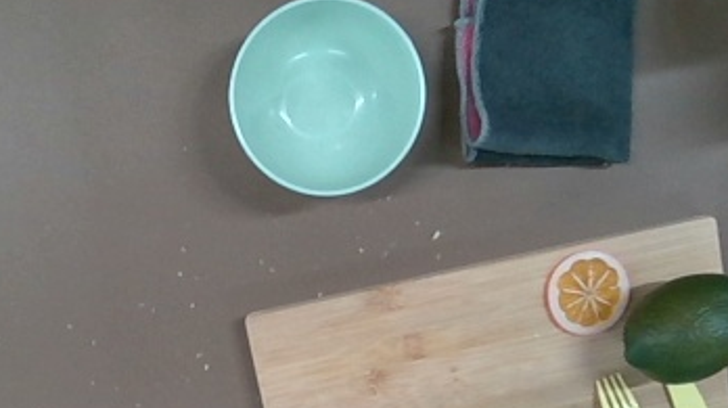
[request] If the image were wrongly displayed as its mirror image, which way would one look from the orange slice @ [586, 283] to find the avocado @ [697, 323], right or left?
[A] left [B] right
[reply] A
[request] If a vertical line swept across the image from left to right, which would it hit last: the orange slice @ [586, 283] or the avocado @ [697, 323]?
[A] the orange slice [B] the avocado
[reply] B
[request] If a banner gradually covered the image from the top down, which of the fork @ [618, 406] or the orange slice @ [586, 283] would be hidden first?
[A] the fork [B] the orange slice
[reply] B
